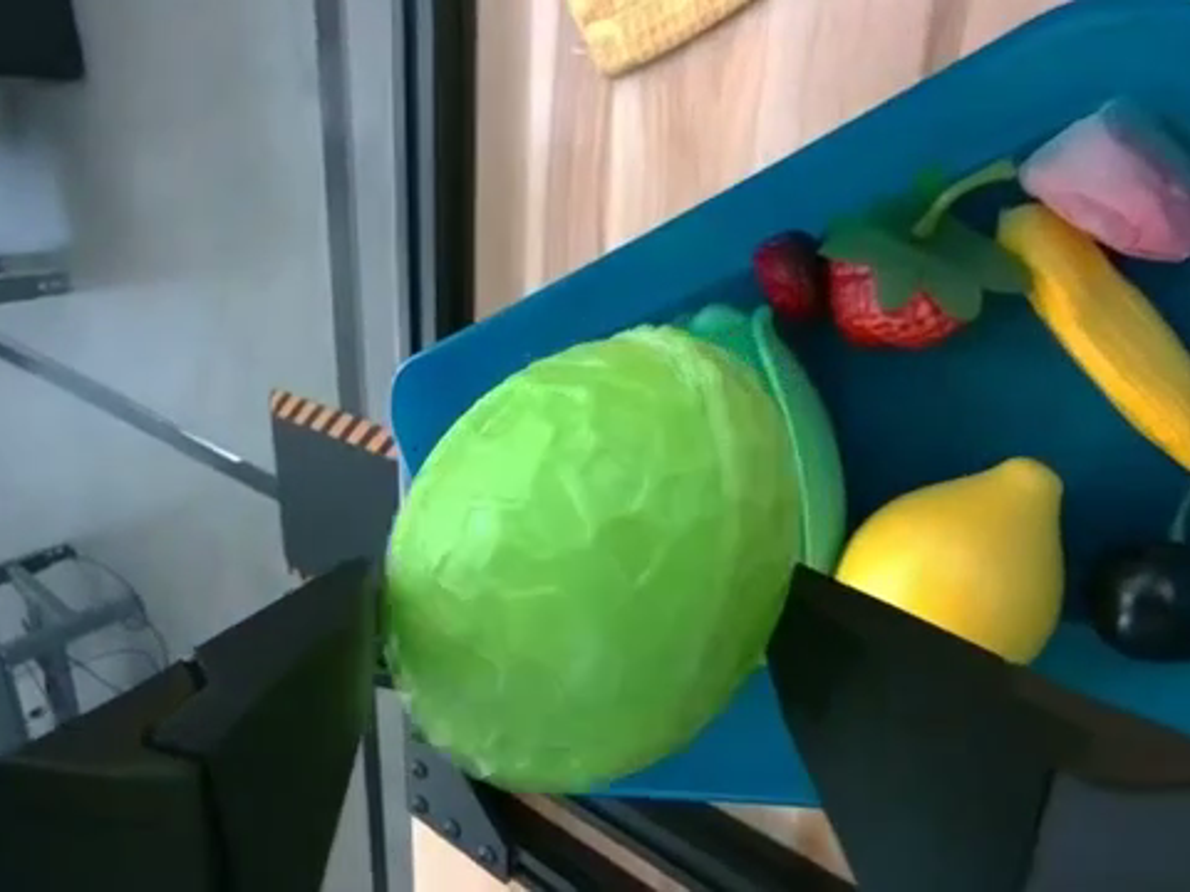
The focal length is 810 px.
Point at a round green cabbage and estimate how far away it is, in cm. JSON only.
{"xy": [593, 590], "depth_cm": 8.2}
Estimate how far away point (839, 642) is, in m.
0.086
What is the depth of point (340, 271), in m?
1.748
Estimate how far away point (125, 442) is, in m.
2.609
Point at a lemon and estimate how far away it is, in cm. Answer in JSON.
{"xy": [958, 568], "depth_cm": 15.6}
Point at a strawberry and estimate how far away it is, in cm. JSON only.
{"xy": [888, 283], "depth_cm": 16.5}
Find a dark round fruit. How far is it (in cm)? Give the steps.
Location: (1161, 598)
Endpoints: (1167, 541), (1167, 660)
Span in the image = 660 - 541 = 119 px
Actual span ≈ 2.3 cm
Distance from the camera = focal length × actual span / span in the image = 810 × 2.3 / 119 = 15.7 cm
